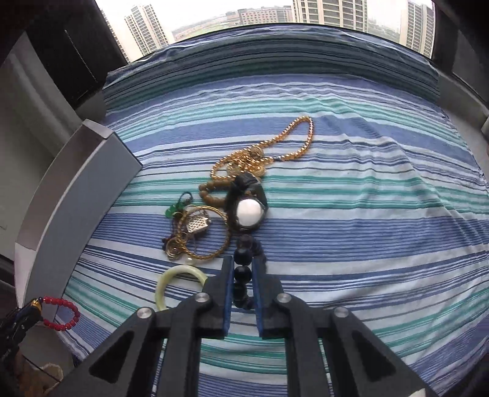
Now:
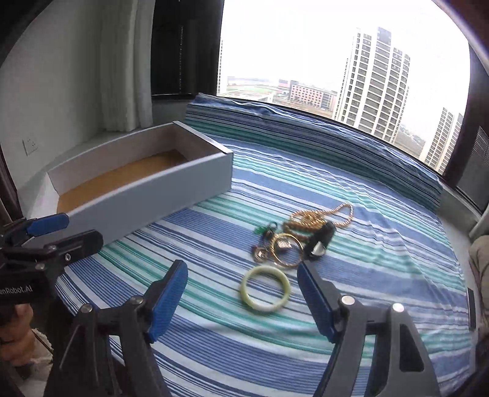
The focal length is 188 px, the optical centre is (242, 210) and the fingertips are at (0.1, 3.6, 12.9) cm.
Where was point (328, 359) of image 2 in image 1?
[284, 378]
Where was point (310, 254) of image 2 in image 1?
[238, 227]
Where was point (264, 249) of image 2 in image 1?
[175, 240]
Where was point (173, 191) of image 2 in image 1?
[79, 211]
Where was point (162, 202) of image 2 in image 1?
[78, 224]
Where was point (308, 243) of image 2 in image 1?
[228, 212]
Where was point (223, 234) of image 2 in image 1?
[135, 232]
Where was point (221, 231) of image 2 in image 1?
[133, 229]
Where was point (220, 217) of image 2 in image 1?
[131, 211]
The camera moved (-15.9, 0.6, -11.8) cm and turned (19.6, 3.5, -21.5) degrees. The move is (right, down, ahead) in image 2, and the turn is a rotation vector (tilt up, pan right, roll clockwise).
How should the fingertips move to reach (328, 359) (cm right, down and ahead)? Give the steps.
Same point in image 1: (284, 378)
Lens distortion: too large to triangulate
Depth by eye ~ 18.3 cm
Right of the camera ~ 12.3 cm
Down from the camera ~ 21.2 cm
Offset = (right, down, depth) - fingertips = (12.3, 21.2, 18.3) - (0.1, 3.6, 12.9) = (12.2, 17.6, 5.4) cm
Is that point where the fingertips would close? no
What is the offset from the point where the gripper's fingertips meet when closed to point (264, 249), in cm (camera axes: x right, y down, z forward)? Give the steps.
Same point in image 1: (175, 240)
Lens distortion: small
Corrected for the turn = (175, 240) rotated by (-19.6, -3.5, 21.5) degrees = (134, 279)
Shift in x = 134 - 264 = -130 px
Pixels from centre = 134 - 242 = -108 px
Depth = (focal length * move right - pixels from centre * move ahead) / shift = (188 * (-15.9) - (-108) * (-11.8)) / (-130) = (-2989.2 - 1274.4) / (-130) = -4263.6 / (-130) = 32.8 cm
Right of the camera ~ 4.0 cm
Down from the camera ~ 7.0 cm
Offset = (right, down, depth) - fingertips = (4.0, 7.0, 32.8) - (0.1, 3.6, 12.9) = (3.9, 3.4, 19.9) cm
Is that point where the fingertips would close? no
